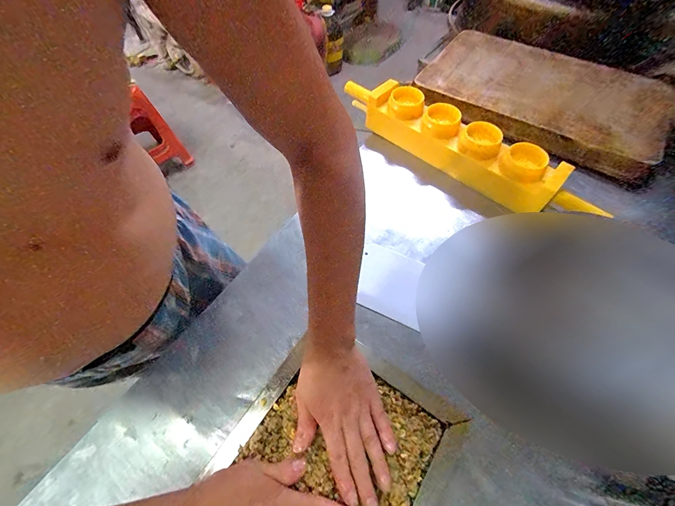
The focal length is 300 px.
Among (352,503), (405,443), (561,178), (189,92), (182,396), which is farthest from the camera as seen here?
(189,92)

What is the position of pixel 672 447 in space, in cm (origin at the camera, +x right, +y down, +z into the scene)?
(36.1, 20.9, 32.5)

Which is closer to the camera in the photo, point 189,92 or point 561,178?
point 561,178

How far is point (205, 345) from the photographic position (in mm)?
487

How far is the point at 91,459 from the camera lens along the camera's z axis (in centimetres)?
42.1

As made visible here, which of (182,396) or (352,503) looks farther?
(182,396)

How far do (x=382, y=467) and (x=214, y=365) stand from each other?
0.283 metres

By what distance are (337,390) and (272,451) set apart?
0.363 ft

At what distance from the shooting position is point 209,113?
189.0 centimetres

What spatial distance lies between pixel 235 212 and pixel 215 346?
1.576 meters

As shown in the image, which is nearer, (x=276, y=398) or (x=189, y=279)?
(x=276, y=398)

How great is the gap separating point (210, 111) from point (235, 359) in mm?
1880

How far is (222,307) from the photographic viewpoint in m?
0.520

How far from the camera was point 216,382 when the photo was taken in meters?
0.459

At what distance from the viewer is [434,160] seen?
0.676m

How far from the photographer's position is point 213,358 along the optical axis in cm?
47.8

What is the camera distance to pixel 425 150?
674 millimetres

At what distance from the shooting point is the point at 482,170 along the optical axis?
61.8 cm

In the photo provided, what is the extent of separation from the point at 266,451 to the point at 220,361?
0.159 m

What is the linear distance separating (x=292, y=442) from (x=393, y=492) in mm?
133

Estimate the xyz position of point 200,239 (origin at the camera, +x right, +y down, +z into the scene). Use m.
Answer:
(-0.251, -0.024, 0.553)

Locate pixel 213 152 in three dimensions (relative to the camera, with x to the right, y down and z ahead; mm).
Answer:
(-787, -640, 1914)

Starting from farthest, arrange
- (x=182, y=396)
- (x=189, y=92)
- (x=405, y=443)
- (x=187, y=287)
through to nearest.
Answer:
(x=189, y=92) > (x=187, y=287) > (x=182, y=396) > (x=405, y=443)
